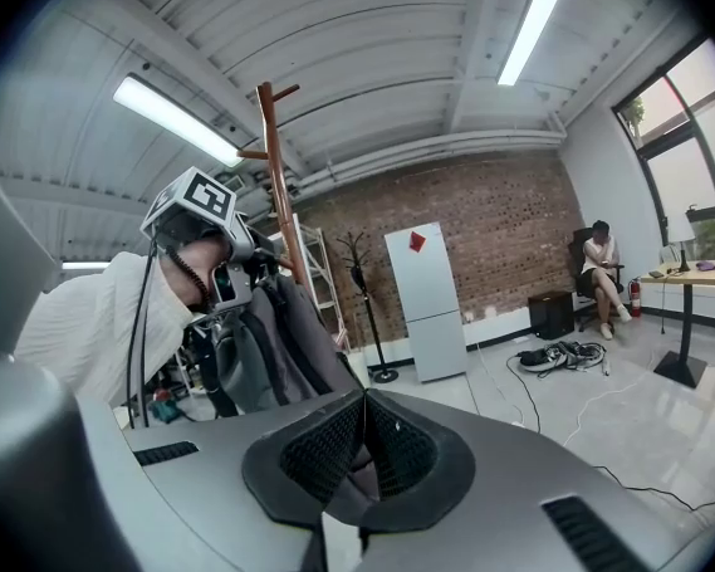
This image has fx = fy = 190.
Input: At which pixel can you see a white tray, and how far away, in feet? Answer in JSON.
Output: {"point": null, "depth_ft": null}
Input: Does the surface at (491, 377) lie farther from the camera than the rack near (278, 169)? Answer in JSON.
Output: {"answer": true}
Input: Under 9.7 ft from the camera, the surface at (534, 234)? Answer in JSON.
Output: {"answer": true}
Input: Find the depth of the surface at (371, 374). Report lengths in feet. Answer in JSON.
Output: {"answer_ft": 6.7}
